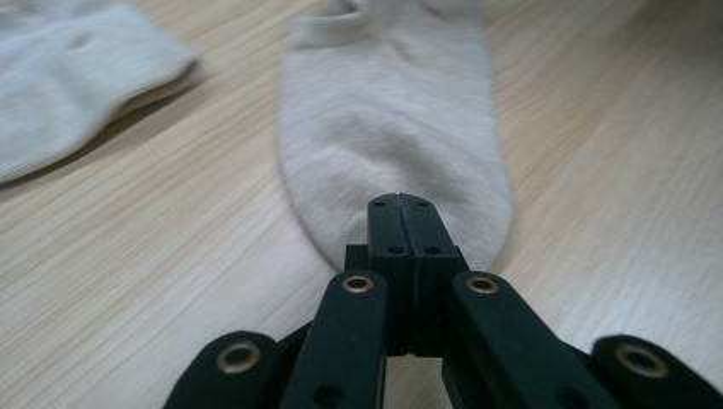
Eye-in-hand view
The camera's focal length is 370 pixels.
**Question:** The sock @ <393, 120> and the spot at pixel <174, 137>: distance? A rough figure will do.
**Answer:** About 8 centimeters.

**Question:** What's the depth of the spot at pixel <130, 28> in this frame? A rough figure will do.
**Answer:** About 15 centimeters.

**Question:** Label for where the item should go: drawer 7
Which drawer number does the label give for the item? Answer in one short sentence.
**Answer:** The label says drawer 7.

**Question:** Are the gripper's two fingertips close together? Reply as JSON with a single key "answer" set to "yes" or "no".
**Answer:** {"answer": "yes"}

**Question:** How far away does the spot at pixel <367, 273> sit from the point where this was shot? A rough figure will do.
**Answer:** About 7 centimeters.

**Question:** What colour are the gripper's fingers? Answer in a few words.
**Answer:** Black

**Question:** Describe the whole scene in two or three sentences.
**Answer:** A black gripper with closed fingers reaches in from the bottom of the view over a light surface with a wood-grain pattern. A pale greyish sock lies flat just beyond the fingertips, and part of a similar one is visible at the upper left.

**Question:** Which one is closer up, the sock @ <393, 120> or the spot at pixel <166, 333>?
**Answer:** The spot at pixel <166, 333>.

